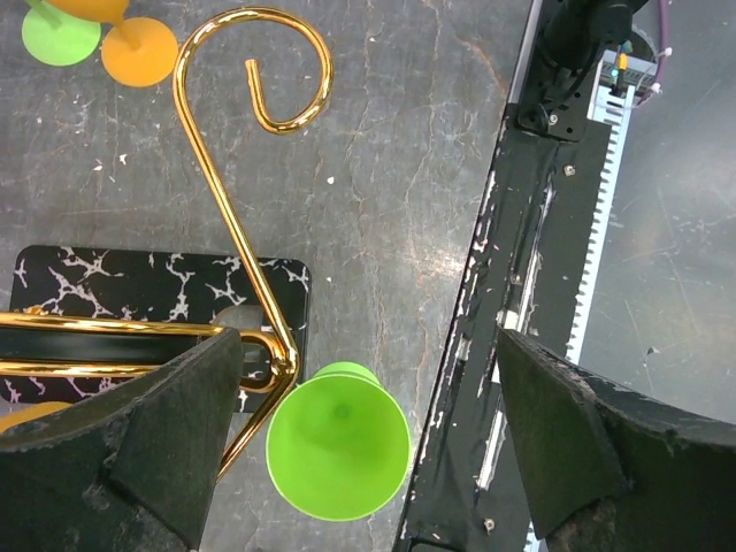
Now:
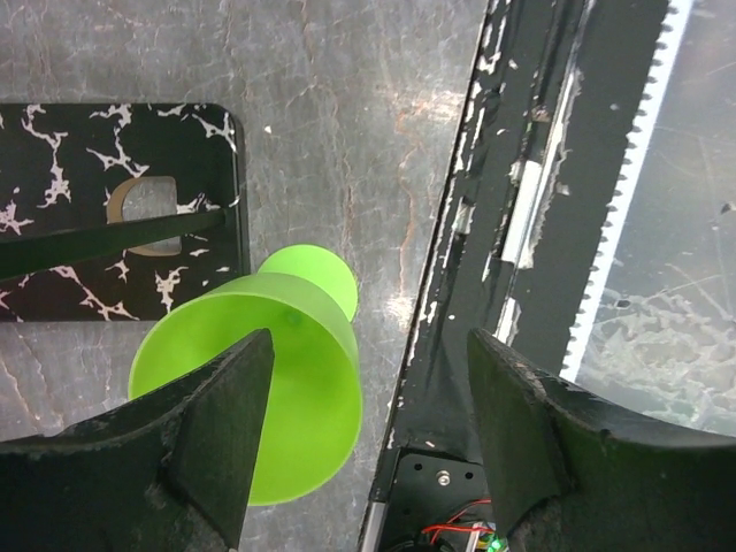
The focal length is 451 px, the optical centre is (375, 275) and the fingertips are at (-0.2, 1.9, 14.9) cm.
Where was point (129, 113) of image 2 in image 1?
[239, 262]
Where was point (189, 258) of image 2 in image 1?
[264, 365]
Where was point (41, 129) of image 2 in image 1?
[178, 269]
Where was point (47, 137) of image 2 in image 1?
[180, 274]
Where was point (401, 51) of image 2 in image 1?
[423, 235]
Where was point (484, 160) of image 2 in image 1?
[478, 308]
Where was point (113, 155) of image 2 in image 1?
[222, 289]
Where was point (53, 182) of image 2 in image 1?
[177, 305]
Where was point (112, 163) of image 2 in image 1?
[221, 294]
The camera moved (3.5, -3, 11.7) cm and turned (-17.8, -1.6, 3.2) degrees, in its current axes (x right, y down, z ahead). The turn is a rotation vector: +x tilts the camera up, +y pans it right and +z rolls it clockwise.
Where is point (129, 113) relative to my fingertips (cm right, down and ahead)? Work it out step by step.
Same point in image 1: (239, 262)
Lens distortion: small
Corrected for the turn = (239, 262) rotated by (17.8, 1.6, -3.2) degrees = (241, 124)
Disparity in x = 241 - 129 = 112 px
Pixels from centre = 241 - 375 = -134 px
Depth = (focal length · move right - pixels from centre · move ahead) / disparity = (451 · 3.5 - (-134) · 11.7) / 112 = (1578.5 - (-1567.8)) / 112 = 3146.3 / 112 = 28.1 cm
Right of the camera ≈ -15.5 cm
Down from the camera ≈ -10.2 cm
Offset = (right, down, depth) - fingertips = (-15.5, -10.2, 28.1) - (-0.2, 1.9, 14.9) = (-15.3, -12.1, 13.2) cm
If I closed now, would that point be between the fingertips? no
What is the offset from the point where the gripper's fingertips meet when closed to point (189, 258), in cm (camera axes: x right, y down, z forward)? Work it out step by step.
Same point in image 1: (264, 365)
Lens distortion: small
Corrected for the turn = (264, 365) rotated by (17.8, 1.6, -3.2) degrees = (280, 229)
Disparity in x = 280 - 189 = 91 px
Pixels from centre = 280 - 375 = -95 px
Depth = (focal length · move right - pixels from centre · move ahead) / disparity = (451 · 3.5 - (-95) · 11.7) / 91 = (1578.5 - (-1111.5)) / 91 = 2690 / 91 = 29.6 cm
Right of the camera = (x - centre x) · depth / focal length = (189 - 375) · 29.6 / 451 = -12.2 cm
Down from the camera = (y - centre y) · depth / focal length = (258 - 275) · 29.6 / 451 = -1.1 cm
Offset = (right, down, depth) - fingertips = (-12.2, -1.1, 29.6) - (-0.2, 1.9, 14.9) = (-12.0, -3.0, 14.7) cm
If I closed now, would that point be between the fingertips? no
